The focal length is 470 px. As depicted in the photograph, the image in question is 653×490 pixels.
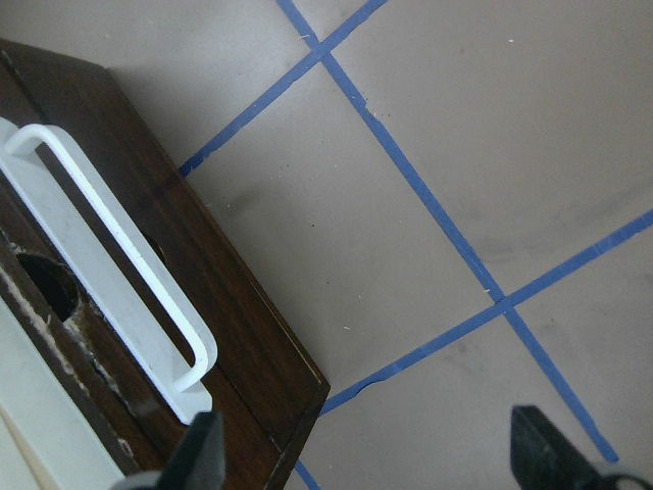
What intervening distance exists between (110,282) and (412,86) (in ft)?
0.822

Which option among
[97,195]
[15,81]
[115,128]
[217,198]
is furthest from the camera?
[217,198]

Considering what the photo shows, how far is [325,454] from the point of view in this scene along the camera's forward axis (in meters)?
0.433

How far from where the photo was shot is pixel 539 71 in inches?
13.18

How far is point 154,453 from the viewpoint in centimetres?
22.8

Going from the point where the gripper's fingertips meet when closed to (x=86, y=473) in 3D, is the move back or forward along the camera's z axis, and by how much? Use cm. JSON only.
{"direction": "forward", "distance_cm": 4.4}

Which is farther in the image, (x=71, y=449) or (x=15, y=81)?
(x=15, y=81)

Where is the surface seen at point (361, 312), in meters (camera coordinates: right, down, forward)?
(0.029, 0.056, 0.400)

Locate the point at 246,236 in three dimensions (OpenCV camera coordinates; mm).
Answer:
(-71, -9, 413)

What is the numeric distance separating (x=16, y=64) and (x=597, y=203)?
40.9 centimetres

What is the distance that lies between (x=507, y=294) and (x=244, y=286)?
21.0 centimetres

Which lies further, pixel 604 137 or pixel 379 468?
pixel 379 468

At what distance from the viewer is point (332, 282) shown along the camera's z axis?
1.318ft

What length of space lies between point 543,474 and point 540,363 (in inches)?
10.84

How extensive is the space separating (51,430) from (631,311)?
37.4cm

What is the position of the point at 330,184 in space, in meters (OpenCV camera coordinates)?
(0.002, -0.051, 0.386)

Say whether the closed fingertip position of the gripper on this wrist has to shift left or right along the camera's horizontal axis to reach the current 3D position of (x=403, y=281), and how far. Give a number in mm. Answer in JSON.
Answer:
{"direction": "right", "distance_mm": 50}

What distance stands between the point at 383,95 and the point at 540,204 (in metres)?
0.143

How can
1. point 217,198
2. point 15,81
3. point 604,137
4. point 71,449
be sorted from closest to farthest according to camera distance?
point 71,449, point 15,81, point 604,137, point 217,198

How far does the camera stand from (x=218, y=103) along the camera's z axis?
0.396 metres

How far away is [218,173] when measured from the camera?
1.339 ft

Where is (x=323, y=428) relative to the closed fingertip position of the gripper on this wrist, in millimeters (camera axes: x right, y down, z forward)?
(-16, 106, 268)

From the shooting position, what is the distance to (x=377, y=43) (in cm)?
35.8

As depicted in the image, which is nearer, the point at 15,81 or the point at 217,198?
the point at 15,81

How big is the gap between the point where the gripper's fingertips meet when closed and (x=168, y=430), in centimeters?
13.0

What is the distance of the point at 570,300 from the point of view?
35.7 centimetres

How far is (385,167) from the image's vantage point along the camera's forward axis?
373 millimetres
